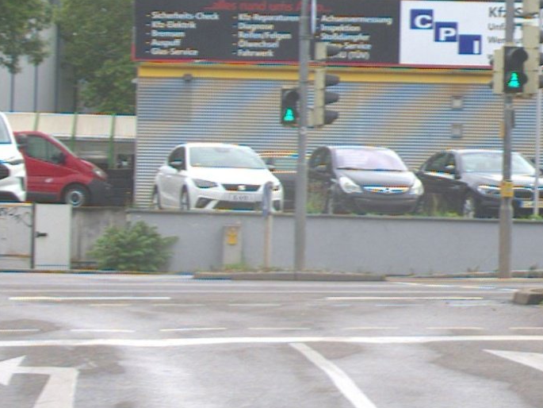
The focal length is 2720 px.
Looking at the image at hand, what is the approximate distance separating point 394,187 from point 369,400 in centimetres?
3238

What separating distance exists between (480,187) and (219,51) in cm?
1793

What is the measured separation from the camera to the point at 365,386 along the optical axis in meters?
15.7

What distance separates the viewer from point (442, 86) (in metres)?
64.2

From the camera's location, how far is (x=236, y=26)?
6426cm

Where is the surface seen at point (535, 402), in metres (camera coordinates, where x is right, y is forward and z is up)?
(1.46, 14.98, -1.09)

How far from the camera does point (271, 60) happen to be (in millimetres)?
64236

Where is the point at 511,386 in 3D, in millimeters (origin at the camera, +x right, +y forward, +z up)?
(1399, 15796, -1056)

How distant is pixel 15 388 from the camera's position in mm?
15274

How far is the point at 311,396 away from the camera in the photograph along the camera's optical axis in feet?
49.8

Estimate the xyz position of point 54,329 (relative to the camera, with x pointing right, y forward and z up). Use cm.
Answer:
(-164, 2058, -94)

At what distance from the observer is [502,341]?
1949 centimetres

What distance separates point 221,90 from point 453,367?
47.4m

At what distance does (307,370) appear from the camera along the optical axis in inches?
663

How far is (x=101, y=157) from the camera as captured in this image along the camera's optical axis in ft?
218
